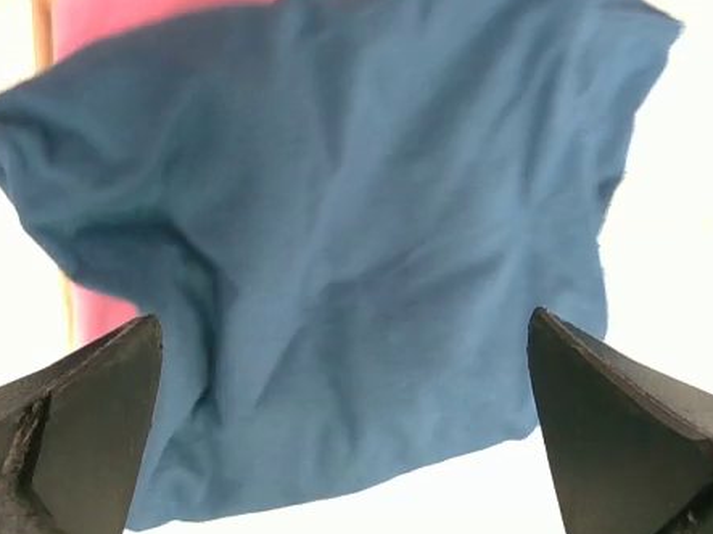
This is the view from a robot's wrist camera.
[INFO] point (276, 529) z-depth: 37.2 centimeters
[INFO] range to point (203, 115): 19.0 centimeters
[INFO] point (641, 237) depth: 43.8 centimeters
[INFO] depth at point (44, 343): 30.2 centimeters
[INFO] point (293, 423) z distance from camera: 23.1 centimeters
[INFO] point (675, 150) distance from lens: 43.5 centimeters
